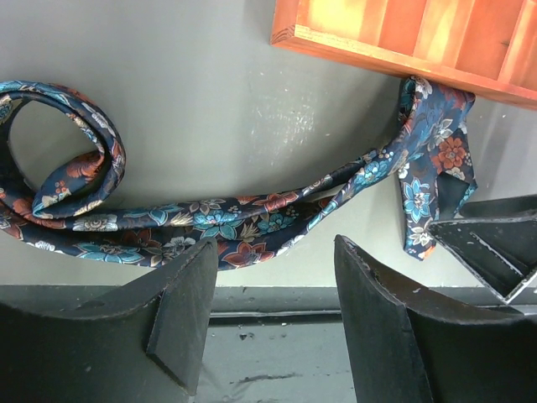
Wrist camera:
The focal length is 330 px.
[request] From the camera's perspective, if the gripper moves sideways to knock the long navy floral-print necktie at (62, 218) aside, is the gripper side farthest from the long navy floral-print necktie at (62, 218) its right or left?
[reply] Right
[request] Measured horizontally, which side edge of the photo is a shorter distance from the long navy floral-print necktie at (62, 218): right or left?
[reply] Left
